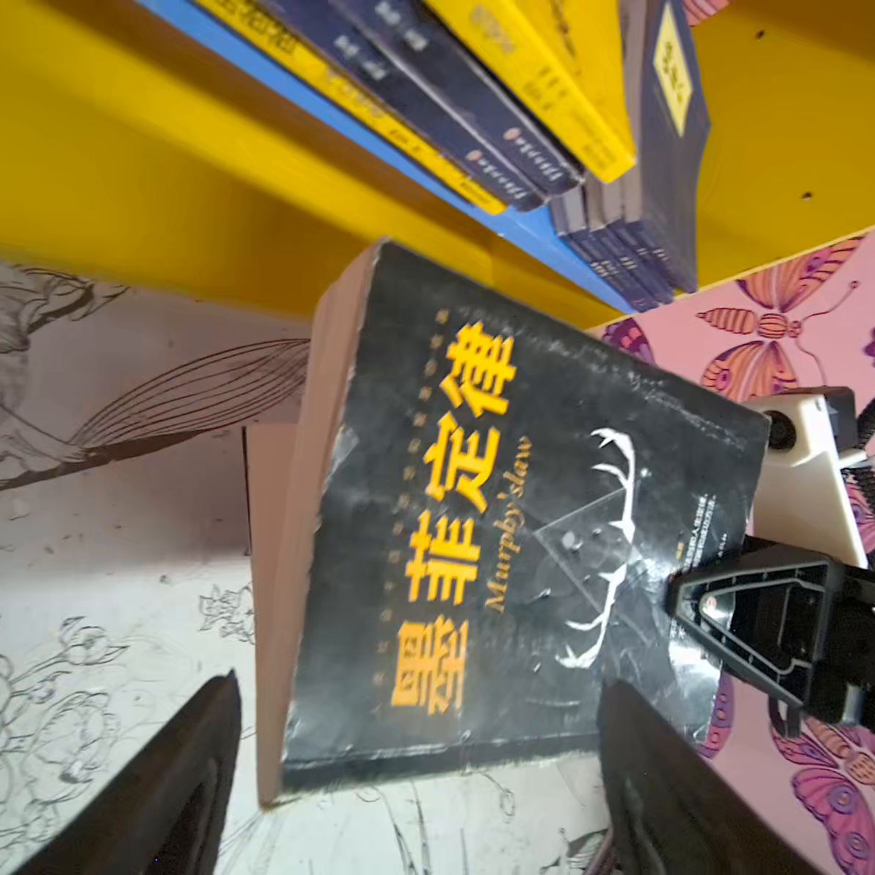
Should a person facing the camera turn left to look at the yellow book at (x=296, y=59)?
No.

Which half of the picture would contain the yellow book, right or left, after a flip that keeps the left and right edges where they are?
Left.

